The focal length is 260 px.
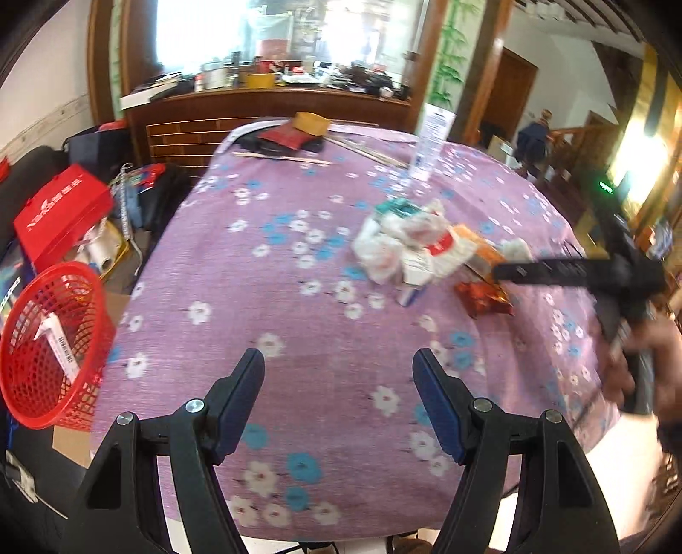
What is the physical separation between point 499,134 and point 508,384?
4741 millimetres

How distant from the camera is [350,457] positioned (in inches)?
6.54

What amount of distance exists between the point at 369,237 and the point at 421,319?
0.351 feet

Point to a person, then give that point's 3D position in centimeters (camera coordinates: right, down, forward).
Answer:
[533, 137], at (209.9, -159.0, 192.0)

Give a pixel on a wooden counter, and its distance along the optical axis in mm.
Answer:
[264, 102], 735 mm

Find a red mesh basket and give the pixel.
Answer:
[47, 341]

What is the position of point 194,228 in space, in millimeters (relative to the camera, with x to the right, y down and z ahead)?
(-193, -73, 305)

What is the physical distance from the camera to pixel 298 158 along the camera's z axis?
0.469 meters

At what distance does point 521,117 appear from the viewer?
3.100m

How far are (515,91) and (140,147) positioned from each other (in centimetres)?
514.5

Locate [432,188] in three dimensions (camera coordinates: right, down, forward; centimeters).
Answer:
(18.5, -18.9, 47.8)

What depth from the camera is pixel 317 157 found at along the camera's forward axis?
49.4cm

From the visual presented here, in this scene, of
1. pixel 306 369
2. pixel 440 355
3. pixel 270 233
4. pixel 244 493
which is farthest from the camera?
pixel 270 233

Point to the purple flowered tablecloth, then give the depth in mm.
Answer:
(299, 298), 263 mm

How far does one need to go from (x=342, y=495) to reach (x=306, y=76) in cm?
110.1

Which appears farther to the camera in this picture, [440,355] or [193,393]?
[440,355]

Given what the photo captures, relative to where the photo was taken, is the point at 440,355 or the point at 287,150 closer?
the point at 440,355

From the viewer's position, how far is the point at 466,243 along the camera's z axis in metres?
0.295

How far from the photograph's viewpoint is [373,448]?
0.173m

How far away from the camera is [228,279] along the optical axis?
0.263 m

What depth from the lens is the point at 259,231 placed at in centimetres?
32.0
